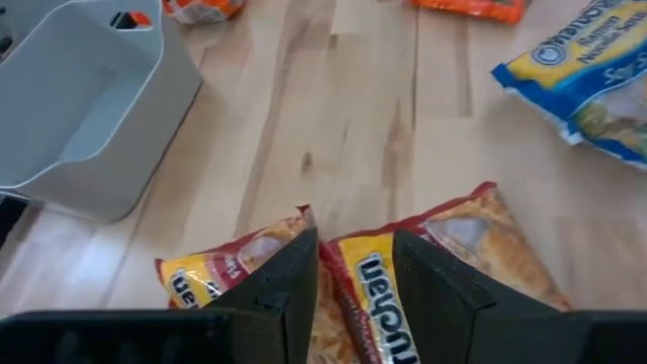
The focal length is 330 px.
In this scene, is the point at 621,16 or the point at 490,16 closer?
the point at 621,16

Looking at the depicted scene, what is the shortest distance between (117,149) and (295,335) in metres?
0.249

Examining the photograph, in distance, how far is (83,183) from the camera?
0.234 metres

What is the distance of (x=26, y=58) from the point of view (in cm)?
29.7

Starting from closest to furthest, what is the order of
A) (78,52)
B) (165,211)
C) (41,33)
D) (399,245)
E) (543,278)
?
(399,245)
(543,278)
(165,211)
(41,33)
(78,52)

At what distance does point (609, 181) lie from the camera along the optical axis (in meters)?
0.206

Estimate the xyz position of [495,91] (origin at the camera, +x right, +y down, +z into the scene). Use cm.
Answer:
(13.4, -7.4, 25.7)

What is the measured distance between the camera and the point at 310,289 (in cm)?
8.5

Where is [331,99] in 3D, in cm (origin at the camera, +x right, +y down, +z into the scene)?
(0.4, -7.6, 29.1)

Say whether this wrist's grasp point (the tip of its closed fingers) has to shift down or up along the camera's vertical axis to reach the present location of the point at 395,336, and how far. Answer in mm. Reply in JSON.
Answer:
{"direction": "down", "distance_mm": 55}

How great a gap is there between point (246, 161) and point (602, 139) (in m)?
0.250

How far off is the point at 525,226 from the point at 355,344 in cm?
12.8

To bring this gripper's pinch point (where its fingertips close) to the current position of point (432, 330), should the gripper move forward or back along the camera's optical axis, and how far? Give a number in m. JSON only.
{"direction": "back", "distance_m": 0.034}

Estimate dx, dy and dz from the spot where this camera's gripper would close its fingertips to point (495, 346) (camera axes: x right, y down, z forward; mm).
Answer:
(17, 7, -57)

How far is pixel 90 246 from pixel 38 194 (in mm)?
70

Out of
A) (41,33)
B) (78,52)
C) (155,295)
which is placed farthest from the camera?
(78,52)

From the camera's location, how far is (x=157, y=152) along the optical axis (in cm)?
29.4

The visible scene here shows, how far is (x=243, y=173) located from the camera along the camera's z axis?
273mm

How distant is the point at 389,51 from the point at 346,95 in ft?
0.207

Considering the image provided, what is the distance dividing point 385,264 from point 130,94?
1.101ft

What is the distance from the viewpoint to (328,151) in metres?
0.265

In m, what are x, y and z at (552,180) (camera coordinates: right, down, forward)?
(0.149, -0.003, 0.214)

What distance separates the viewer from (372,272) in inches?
6.96

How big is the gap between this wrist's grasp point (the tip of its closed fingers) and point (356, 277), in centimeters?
7.5

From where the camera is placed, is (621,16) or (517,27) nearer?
(621,16)

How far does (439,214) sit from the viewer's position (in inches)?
7.80
